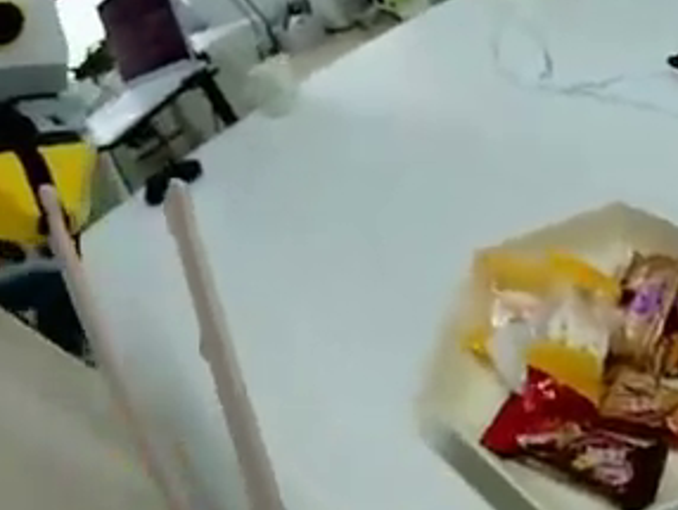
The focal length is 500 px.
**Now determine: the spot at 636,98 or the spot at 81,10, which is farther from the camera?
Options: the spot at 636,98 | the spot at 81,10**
the spot at 81,10

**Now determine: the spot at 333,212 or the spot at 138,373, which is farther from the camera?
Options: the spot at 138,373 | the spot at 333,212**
the spot at 333,212

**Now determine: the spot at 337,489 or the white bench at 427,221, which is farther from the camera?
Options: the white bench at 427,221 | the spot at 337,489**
the white bench at 427,221

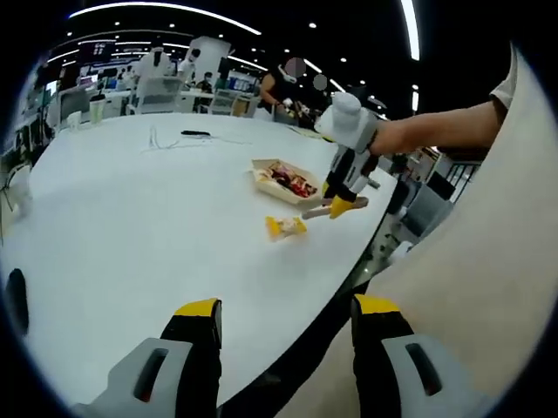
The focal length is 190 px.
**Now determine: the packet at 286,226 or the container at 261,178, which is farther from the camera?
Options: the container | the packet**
the container

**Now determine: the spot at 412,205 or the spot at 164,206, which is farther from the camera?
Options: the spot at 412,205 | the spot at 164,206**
the spot at 412,205

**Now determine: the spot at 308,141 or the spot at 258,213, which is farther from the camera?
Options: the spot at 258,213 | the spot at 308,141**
the spot at 308,141

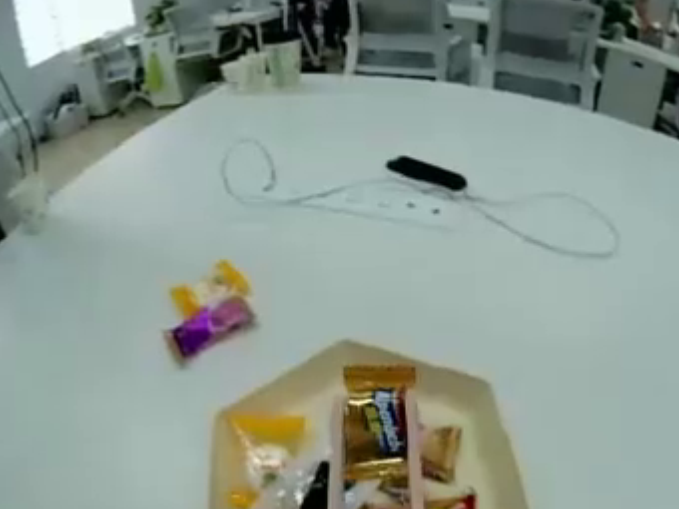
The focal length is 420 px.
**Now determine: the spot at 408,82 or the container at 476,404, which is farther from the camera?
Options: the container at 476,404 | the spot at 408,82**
the spot at 408,82

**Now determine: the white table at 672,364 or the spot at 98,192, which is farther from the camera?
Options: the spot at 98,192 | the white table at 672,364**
the spot at 98,192

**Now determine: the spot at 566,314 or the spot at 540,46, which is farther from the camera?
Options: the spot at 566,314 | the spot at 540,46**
the spot at 540,46

